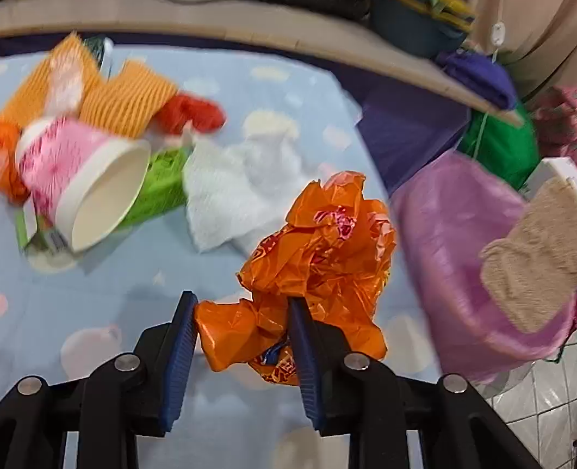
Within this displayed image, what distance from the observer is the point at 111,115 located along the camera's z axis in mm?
229

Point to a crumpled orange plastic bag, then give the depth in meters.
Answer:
(322, 256), 0.120 meters

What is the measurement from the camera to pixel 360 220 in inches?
4.95

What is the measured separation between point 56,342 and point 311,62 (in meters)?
0.527

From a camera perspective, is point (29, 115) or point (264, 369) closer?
point (264, 369)

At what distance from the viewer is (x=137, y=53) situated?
403 mm

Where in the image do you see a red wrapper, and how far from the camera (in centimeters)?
[191, 112], 30.1 centimeters

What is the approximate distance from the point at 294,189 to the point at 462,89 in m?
0.476

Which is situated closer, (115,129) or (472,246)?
(115,129)

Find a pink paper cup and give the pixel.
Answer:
(82, 185)

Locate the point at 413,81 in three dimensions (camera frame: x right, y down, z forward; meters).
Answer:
(0.227, -0.260, 0.514)

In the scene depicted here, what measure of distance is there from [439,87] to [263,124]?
369mm

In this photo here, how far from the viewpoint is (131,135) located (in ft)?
0.796

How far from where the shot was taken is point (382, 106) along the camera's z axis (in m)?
0.659

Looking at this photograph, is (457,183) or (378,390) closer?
(378,390)

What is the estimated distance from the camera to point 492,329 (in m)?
0.229

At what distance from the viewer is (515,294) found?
0.624 ft

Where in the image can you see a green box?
(164,185)

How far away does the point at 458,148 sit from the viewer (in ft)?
2.410

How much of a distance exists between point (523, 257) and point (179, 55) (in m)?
0.479

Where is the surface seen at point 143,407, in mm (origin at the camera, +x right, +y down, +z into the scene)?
(-31, 40, 63)
